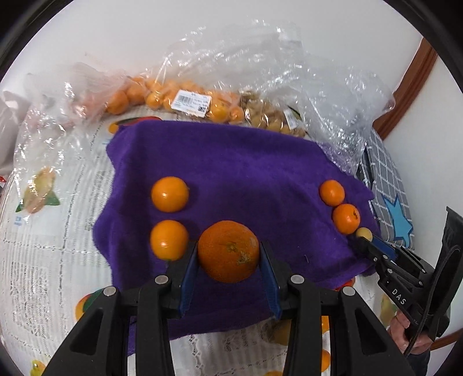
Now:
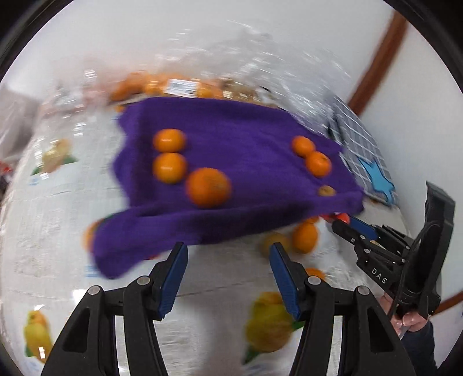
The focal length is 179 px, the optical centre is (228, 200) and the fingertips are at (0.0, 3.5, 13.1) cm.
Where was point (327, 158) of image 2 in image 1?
[357, 213]
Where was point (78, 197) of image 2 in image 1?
[62, 257]
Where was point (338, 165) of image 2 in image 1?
[365, 215]
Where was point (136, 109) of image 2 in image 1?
[129, 138]
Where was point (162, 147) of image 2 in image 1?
[158, 204]
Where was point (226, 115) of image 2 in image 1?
[242, 146]
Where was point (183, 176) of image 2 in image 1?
[184, 249]
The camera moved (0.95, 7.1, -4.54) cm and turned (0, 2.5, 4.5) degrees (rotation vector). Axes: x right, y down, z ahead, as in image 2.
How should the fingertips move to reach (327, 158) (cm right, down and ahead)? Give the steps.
In image 1: (357, 213)
Lens distortion: too large to triangulate
Depth ≈ 24.9 cm
Right of the camera ≈ 15.8 cm
Down from the camera ≈ -6.7 cm
Offset = (right, down, depth) - fingertips = (15.8, -6.7, 24.9) - (0.0, 3.5, 13.1) = (15.8, -10.2, 11.8) cm
Would closing now pinch that exact spot? no
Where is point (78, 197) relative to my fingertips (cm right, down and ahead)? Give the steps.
In image 1: (62, 257)
Lens distortion: too large to triangulate
Depth ≈ 14.8 cm
Right of the camera ≈ -17.0 cm
Down from the camera ≈ -0.4 cm
Offset = (right, down, depth) - fingertips = (-17.0, -0.4, 14.8) - (0.0, 3.5, 13.1) = (-17.0, -3.9, 1.7) cm
Would closing now pinch that exact spot? no
